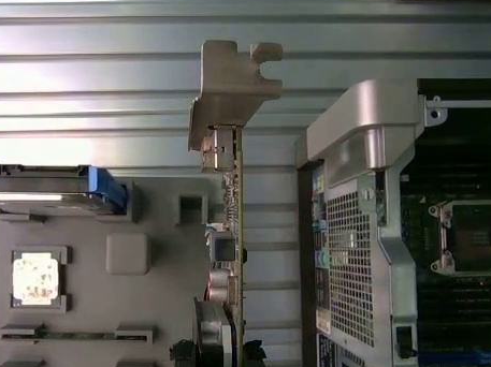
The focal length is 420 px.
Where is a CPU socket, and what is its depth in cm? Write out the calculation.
Position in the image: (480, 230)
Edges: (477, 201), (479, 276)
Apparent size = √((479 − 477)² + (276 − 201)²) = 75 px
True size ≈ 7.4 cm
Distance = focal length × true size ÷ apparent size = 420 × 7.4 ÷ 75 = 41.4 cm
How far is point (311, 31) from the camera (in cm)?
44.1
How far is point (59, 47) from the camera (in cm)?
43.9
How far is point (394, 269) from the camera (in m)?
0.26
